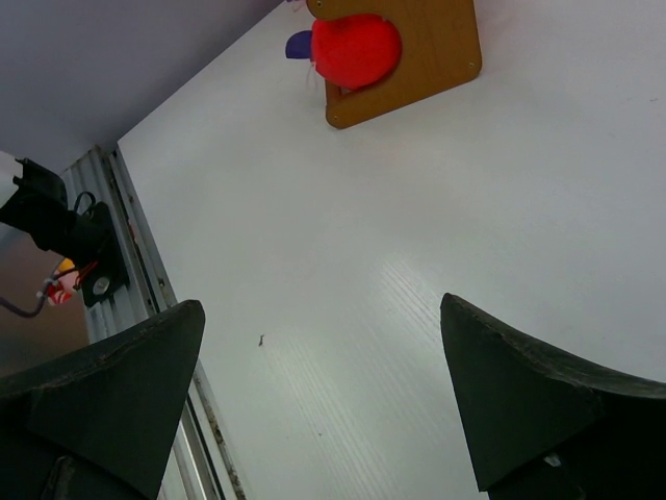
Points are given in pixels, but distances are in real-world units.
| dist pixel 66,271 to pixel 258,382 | 40.4 centimetres |
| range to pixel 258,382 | 39.8 centimetres |
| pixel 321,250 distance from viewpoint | 44.5 centimetres |
